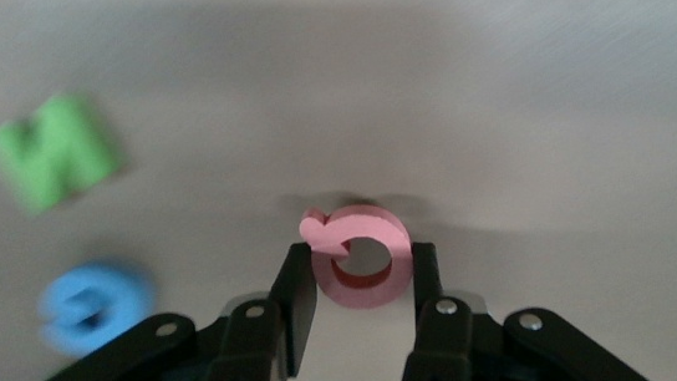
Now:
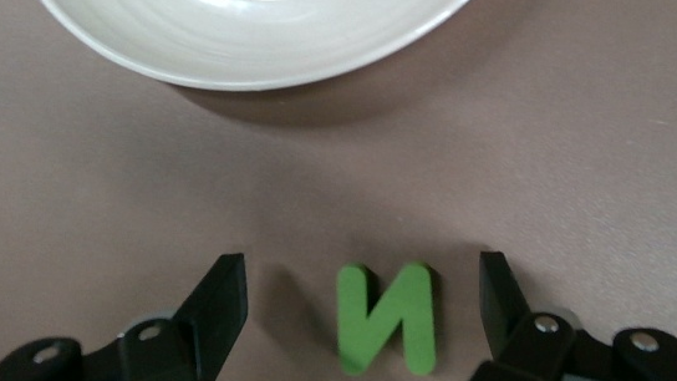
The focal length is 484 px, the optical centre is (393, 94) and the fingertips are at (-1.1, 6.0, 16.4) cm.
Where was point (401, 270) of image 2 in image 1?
[46, 106]
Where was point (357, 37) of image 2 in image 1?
out of view
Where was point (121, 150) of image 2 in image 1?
out of view
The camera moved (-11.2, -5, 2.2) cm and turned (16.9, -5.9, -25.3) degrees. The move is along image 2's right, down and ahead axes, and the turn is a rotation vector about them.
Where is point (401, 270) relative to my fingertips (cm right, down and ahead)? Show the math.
In image 1: (46, 106)
Lens distortion: small
Without the rotation = (46, 106) rotated by (-16.9, 5.9, 25.3) degrees = (110, 109)
Shift in x = 110 - 401 = -291 px
Pixels from centre = 110 - 393 = -283 px
Depth = (focal length * move right - pixels from centre * move ahead) / shift = (484 * (-11.2) - (-283) * 2.2) / (-291) = (-5420.8 - (-622.6)) / (-291) = -4798.2 / (-291) = 16.5 cm
Right of the camera = (x - centre x) * depth / focal length = (401 - 393) * 16.5 / 484 = 0.3 cm
Down from the camera = (y - centre y) * depth / focal length = (270 - 94) * 16.5 / 484 = 6.0 cm
From the fingertips = (right, down, depth) - fingertips = (0.3, 6.0, 16.5) - (-1.1, 6.0, 16.4) = (1.4, 0.0, 0.1) cm
Would closing now pinch that exact spot? yes
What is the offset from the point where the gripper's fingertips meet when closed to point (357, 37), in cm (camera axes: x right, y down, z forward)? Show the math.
In image 1: out of view, so can't triangulate
Estimated depth ≈ 15.7 cm
Right of the camera = (x - centre x) * depth / focal length = (357 - 393) * 15.7 / 484 = -1.2 cm
Down from the camera = (y - centre y) * depth / focal length = (37 - 94) * 15.7 / 484 = -1.8 cm
From the fingertips = (right, down, depth) - fingertips = (-1.2, -1.8, 15.7) - (-1.1, 6.0, 16.4) = (-0.1, -7.8, -0.7) cm
Would closing now pinch that exact spot? no
